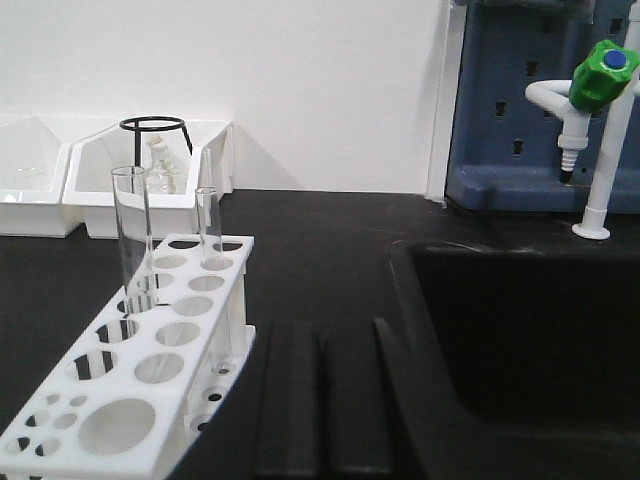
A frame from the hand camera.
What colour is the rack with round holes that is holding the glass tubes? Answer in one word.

White

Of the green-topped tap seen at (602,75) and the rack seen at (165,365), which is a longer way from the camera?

green-topped tap

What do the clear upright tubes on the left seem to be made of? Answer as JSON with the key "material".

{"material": "glass"}

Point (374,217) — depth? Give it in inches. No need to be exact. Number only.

28

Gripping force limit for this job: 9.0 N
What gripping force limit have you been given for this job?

9.0 N

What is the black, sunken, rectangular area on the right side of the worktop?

A sink basin

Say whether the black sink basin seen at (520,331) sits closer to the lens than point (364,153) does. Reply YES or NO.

YES.

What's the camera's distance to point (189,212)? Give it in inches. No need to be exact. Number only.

23

